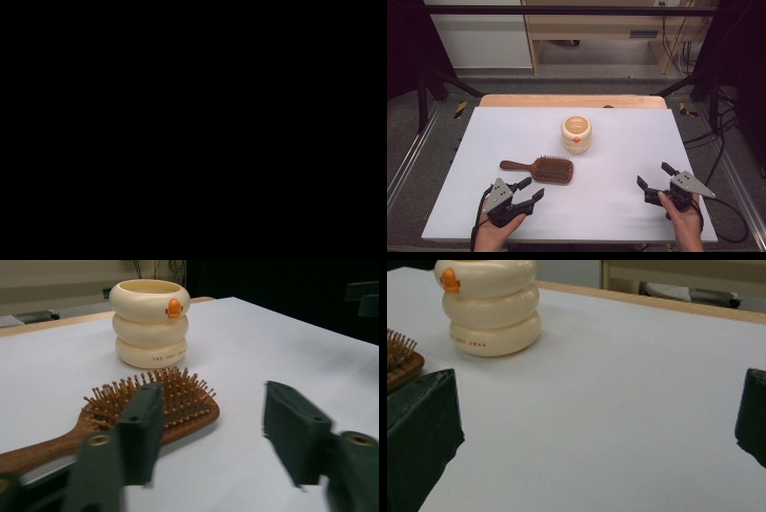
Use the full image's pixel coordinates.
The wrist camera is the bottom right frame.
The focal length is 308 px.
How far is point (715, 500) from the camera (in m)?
0.184
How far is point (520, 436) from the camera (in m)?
0.233
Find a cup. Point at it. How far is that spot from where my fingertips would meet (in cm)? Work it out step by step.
Where the fingertips would meet: at (594, 385), depth ~ 11.2 cm
Cup: at (488, 300), depth ~ 29.7 cm
Ahead = object depth - fingertip depth = 29.7 - 11.2 = 18.5 cm
Right of the fingertips ~ -8.8 cm
Down from the fingertips ~ -6.8 cm
Straight-line distance = sqrt(ahead**2 + right**2 + down**2) = sqrt(18.5**2 + (-8.8)**2 + (-6.8)**2) = 21.6 cm
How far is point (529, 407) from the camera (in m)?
0.262
